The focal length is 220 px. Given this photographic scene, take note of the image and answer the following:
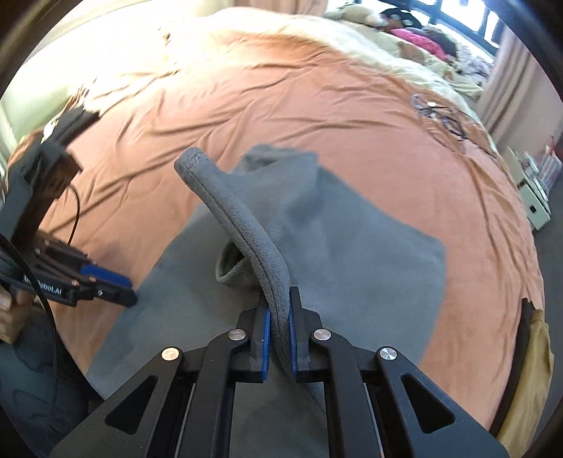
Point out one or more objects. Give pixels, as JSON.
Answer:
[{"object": "orange bedspread", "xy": [317, 99]}, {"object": "grey garment", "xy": [352, 254]}]

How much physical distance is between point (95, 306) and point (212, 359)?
0.251 m

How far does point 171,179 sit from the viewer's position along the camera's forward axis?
298 millimetres

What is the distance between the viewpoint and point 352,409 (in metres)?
0.044

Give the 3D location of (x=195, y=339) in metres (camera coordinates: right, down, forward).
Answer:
(-0.071, 0.084, 0.167)

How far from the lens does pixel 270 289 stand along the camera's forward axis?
106 millimetres

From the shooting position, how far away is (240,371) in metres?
0.066

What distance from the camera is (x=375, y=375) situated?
0.209 ft

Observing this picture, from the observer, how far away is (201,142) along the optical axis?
34.4 centimetres

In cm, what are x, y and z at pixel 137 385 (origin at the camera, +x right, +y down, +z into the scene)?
(-4.4, 4.5, 4.8)

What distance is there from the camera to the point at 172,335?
16.9 cm

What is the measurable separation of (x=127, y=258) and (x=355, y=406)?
281mm

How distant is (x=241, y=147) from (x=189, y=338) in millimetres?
284

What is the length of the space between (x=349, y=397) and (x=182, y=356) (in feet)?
0.182

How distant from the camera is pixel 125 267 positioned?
0.225 m
